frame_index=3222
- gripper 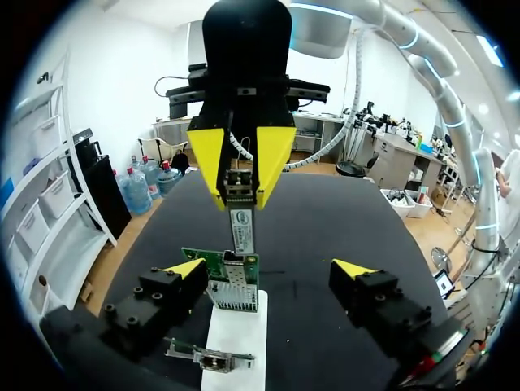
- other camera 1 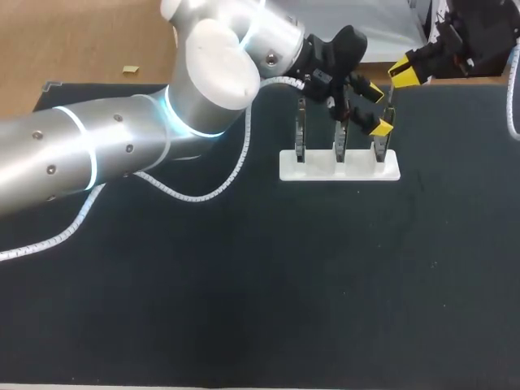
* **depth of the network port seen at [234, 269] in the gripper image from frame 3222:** 13 cm.
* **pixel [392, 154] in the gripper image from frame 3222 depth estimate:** 139 cm.
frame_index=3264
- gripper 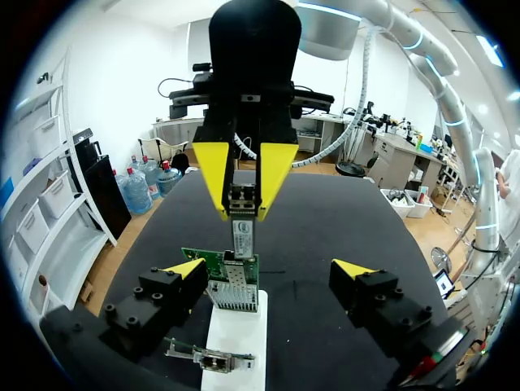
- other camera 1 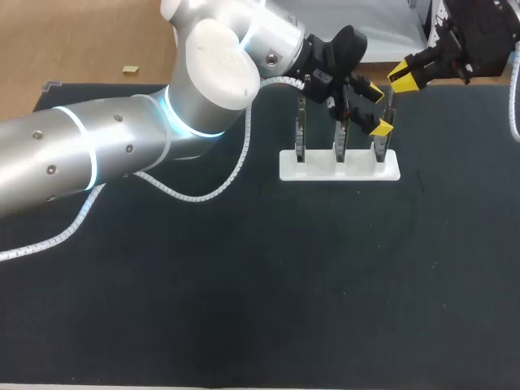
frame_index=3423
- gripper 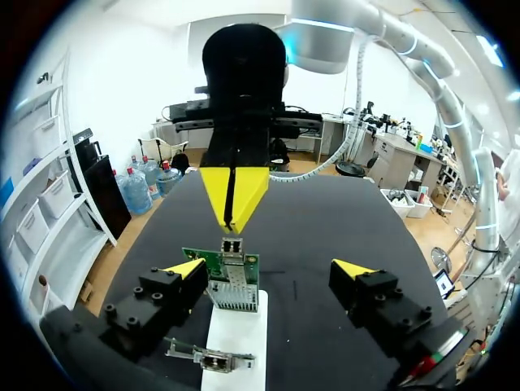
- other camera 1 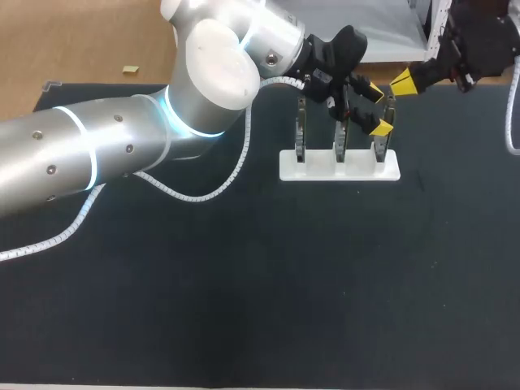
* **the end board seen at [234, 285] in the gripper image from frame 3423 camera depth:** 15 cm.
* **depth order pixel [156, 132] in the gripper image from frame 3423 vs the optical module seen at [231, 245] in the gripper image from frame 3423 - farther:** Pixel [156, 132] in the gripper image from frame 3423.
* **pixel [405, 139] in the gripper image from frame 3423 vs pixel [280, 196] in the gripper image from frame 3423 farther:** Pixel [405, 139] in the gripper image from frame 3423.
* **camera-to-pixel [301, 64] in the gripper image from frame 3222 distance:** 201 cm.
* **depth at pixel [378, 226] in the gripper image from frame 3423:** 37 cm.
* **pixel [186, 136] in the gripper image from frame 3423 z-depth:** 275 cm.
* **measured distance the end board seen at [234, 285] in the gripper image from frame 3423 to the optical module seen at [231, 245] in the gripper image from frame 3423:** 6 cm.
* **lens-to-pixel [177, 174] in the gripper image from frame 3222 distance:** 138 cm.
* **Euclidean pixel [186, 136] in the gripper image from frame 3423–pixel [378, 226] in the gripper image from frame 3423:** 321 cm.
